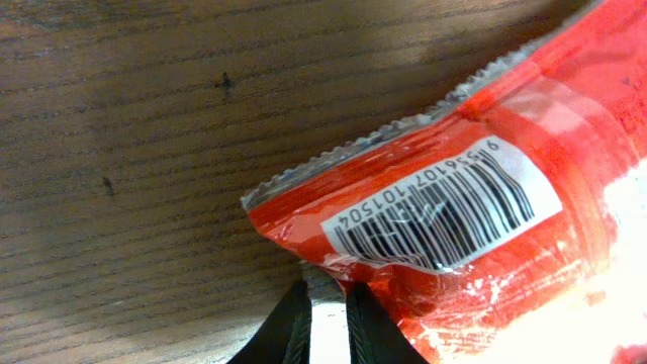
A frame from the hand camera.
**Question:** For this image, determine the depth of the surface at (134, 236). Use centimetres.
**Answer:** About 8.3 cm.

**Question:** Calculate the distance from the surface at (109, 324) to the surface at (483, 84). Use centimetres.
**Answer:** I'd say 11.8 cm.

**Question:** How far from the camera would you say the surface at (94, 102) is, in centimetres?
**Answer:** The depth is 7.5 cm.

